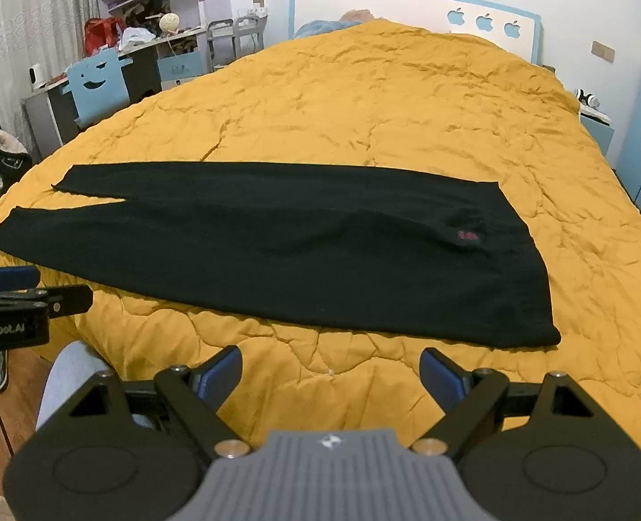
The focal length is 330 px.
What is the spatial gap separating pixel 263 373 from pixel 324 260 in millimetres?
144

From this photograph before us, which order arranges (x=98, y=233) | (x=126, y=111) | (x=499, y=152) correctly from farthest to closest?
(x=126, y=111) → (x=499, y=152) → (x=98, y=233)

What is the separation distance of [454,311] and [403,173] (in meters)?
0.31

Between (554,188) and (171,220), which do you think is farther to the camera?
(554,188)

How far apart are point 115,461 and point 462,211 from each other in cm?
48.9

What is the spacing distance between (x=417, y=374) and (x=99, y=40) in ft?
10.07

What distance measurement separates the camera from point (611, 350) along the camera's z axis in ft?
0.89

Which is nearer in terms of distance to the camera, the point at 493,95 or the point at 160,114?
the point at 160,114

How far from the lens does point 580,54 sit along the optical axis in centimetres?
128.6

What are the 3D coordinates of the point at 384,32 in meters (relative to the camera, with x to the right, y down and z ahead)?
(0.307, -1.140, 1.374)

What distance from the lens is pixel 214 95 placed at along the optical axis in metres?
0.94

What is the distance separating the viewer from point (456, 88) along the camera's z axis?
1028 mm

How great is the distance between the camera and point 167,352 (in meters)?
0.30

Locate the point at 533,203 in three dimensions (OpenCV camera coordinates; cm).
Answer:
(37.0, -10.2, 49.8)

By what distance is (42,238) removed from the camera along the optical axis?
417 mm

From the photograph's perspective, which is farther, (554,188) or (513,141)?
(513,141)

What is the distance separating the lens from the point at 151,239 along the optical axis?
1.324 ft

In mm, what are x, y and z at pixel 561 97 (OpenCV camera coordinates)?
(1031, -720, 1048)

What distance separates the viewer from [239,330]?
0.30 metres

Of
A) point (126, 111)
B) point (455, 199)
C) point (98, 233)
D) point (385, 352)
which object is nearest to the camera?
point (385, 352)

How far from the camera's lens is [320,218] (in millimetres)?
411

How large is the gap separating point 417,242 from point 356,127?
1.458 ft

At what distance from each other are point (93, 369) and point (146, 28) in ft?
8.96
